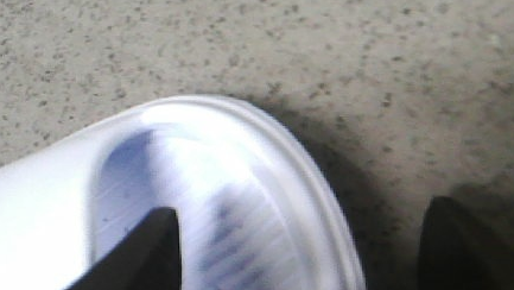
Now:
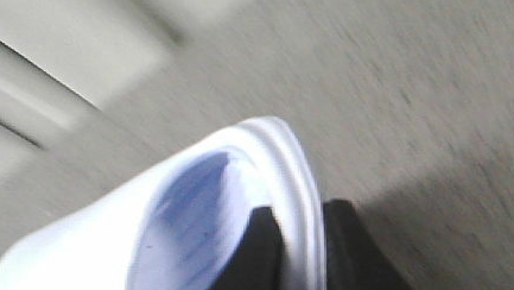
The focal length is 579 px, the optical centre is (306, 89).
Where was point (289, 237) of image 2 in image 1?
moved
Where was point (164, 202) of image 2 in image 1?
moved
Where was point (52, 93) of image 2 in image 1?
out of view
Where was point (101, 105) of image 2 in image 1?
out of view
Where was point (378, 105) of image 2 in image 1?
out of view
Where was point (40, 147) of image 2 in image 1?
out of view
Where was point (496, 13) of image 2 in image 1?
out of view
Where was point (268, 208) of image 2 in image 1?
moved
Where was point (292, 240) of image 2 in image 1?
moved
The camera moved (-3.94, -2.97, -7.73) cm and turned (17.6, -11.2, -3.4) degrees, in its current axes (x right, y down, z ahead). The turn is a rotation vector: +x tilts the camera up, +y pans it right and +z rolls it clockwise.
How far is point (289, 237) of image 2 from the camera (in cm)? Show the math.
In image 1: it moved, so can't triangulate
Estimated depth ≈ 9.8 cm
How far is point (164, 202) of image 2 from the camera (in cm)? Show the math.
In image 1: it moved, so can't triangulate
Estimated depth ≈ 15.9 cm
